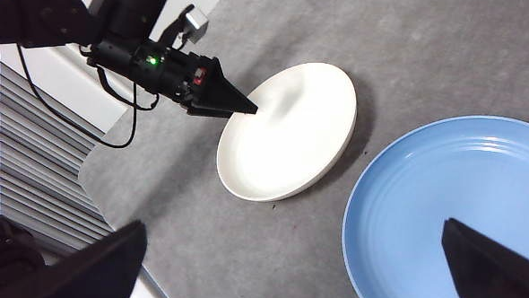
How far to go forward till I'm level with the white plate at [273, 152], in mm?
roughly 364 millimeters
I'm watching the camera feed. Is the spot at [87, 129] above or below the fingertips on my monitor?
above
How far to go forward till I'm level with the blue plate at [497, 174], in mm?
roughly 202 millimeters
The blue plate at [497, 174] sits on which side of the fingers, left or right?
right
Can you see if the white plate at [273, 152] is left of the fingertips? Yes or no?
yes
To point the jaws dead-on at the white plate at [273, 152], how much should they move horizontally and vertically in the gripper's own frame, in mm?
left 26 millimeters / down 133 millimeters
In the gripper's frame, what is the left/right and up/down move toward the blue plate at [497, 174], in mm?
right 170 millimeters / down 82 millimeters
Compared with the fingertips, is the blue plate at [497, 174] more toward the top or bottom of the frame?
top
